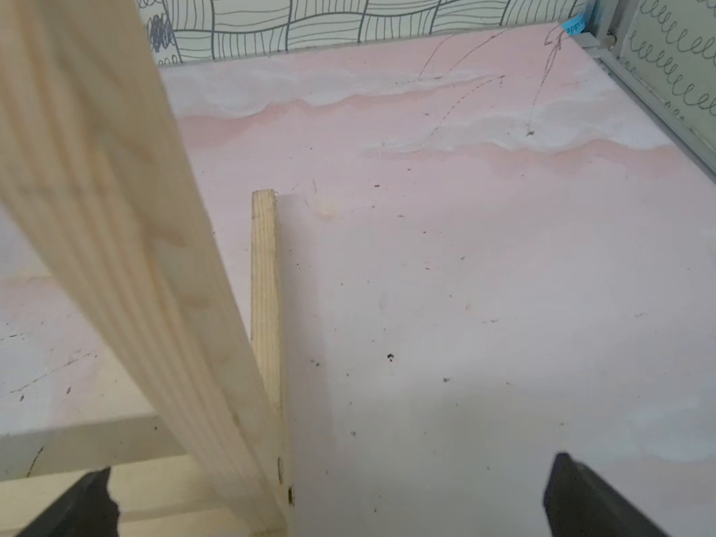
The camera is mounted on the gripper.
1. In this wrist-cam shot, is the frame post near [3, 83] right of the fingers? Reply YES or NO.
NO
